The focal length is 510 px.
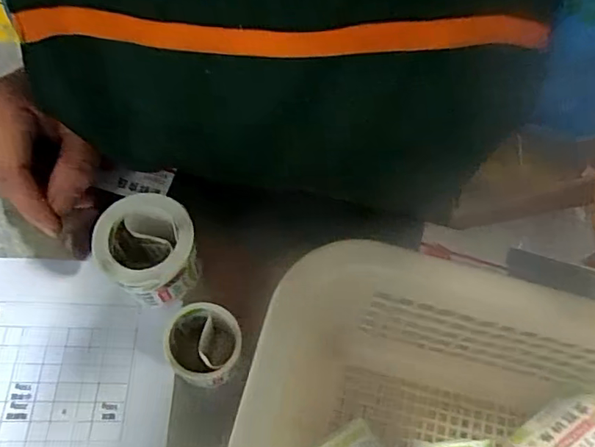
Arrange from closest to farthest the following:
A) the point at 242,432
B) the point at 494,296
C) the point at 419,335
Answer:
1. the point at 242,432
2. the point at 494,296
3. the point at 419,335

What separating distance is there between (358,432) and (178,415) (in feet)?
0.345

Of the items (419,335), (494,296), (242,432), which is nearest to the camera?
(242,432)

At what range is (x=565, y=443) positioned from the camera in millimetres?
246

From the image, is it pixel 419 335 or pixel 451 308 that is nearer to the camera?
pixel 451 308

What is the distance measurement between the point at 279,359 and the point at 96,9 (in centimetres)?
17.0

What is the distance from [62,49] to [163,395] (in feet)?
0.620

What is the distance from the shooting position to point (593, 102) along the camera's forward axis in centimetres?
23.1

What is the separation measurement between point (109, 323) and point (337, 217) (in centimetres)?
15.6

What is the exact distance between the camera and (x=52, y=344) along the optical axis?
29.7 centimetres

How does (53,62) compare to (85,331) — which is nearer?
(53,62)

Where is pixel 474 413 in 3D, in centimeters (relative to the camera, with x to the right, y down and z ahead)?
(10.6, 11.3, 29.5)

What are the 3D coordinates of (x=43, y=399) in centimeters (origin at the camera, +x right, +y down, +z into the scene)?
(-13.7, 9.6, 28.3)

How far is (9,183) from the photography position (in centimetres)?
27.9

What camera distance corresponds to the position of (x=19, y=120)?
0.939 feet

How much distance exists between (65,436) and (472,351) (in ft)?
0.746

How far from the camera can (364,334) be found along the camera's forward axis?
0.958 feet

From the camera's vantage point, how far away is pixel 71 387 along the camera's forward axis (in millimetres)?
287

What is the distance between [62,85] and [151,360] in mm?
155

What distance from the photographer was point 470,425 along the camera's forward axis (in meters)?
0.292

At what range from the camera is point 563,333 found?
0.241 meters

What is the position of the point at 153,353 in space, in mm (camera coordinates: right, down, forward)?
(-83, 75, 298)

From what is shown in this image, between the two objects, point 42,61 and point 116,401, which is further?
point 116,401
